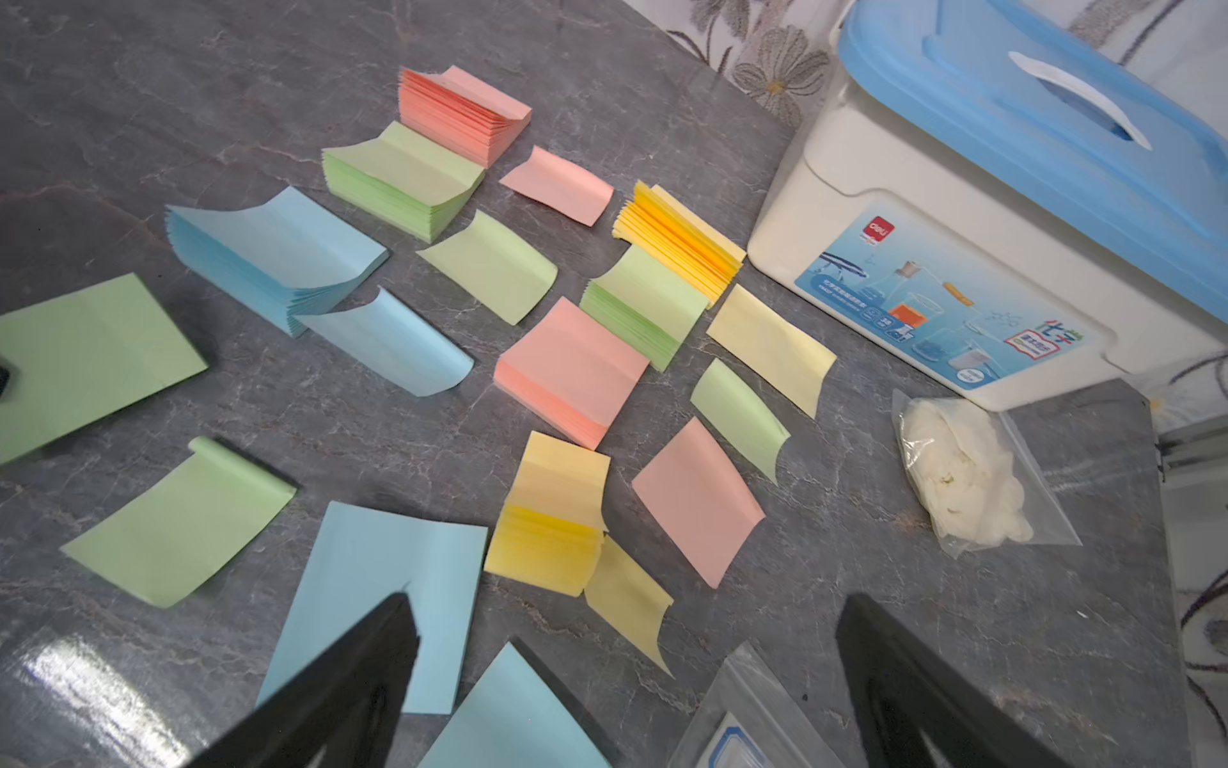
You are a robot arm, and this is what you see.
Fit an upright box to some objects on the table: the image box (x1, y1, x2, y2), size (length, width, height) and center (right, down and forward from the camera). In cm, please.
yellow sticky note: [484, 506, 604, 596], [5.3, 2.7, 5.0], [-3.9, 8.5, 23.3] cm
blue sticky note: [166, 187, 388, 336], [8.7, 8.3, 3.5], [-20.7, -8.0, 27.6] cm
pink sticky note: [494, 298, 649, 450], [8.0, 7.8, 3.1], [-2.7, -0.9, 29.5] cm
green sticky note: [322, 122, 485, 243], [8.9, 8.1, 2.7], [-15.6, -14.7, 33.0] cm
green sticky note: [579, 245, 708, 371], [8.4, 7.8, 3.2], [2.6, -6.0, 33.5] cm

